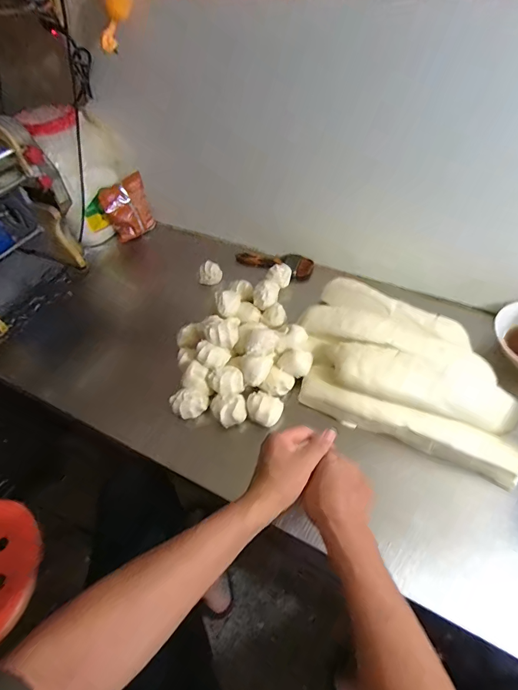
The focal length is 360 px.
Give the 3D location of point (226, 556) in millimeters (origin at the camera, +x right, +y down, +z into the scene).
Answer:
(-36, 238, 408)

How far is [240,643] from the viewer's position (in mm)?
923

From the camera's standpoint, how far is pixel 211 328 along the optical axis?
0.692m

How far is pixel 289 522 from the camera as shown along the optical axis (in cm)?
55.6

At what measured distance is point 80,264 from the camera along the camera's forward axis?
3.164 ft

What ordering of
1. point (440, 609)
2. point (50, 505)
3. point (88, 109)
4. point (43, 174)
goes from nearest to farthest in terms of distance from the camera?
point (440, 609), point (43, 174), point (88, 109), point (50, 505)

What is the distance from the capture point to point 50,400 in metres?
1.032

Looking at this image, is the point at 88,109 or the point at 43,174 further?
the point at 88,109

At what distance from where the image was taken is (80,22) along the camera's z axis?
78.7 cm

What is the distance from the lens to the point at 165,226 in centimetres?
109.0

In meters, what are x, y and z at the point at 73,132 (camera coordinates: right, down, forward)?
(-0.437, -0.502, 0.858)

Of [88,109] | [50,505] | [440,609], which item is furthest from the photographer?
[50,505]

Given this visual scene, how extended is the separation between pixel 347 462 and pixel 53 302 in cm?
80.9

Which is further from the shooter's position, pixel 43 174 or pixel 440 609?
pixel 43 174

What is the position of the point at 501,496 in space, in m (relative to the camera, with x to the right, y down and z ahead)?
(0.385, 0.242, 0.577)

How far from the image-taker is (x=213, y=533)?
40.8 cm

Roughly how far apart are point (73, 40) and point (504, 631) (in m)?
1.321

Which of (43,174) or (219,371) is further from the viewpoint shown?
(43,174)

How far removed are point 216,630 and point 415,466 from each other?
723 mm

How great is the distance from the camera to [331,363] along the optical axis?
0.657m

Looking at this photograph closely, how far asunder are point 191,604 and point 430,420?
0.437m

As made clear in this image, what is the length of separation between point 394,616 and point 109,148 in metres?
1.096

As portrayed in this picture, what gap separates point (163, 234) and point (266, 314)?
509 mm
